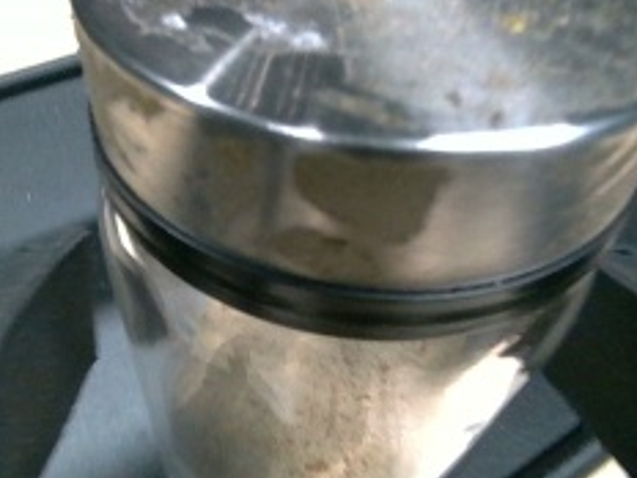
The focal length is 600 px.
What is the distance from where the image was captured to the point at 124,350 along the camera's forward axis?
13.8 cm

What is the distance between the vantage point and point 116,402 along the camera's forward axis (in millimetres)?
135

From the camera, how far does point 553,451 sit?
5.45 inches

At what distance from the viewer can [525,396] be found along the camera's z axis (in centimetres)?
14.6

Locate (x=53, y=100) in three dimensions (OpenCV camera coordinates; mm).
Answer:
(-95, -50, 203)

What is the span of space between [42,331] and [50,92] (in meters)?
0.158

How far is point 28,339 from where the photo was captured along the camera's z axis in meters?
0.070

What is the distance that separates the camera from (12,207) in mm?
168

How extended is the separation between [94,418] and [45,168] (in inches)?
3.44

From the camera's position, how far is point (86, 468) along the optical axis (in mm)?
124

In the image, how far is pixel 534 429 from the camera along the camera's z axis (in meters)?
0.142

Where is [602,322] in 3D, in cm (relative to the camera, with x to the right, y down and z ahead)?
(3.7, 1.1, 8.1)

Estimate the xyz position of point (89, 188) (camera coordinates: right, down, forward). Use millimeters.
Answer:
(-70, -16, 175)

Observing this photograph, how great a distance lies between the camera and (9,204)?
0.169 m
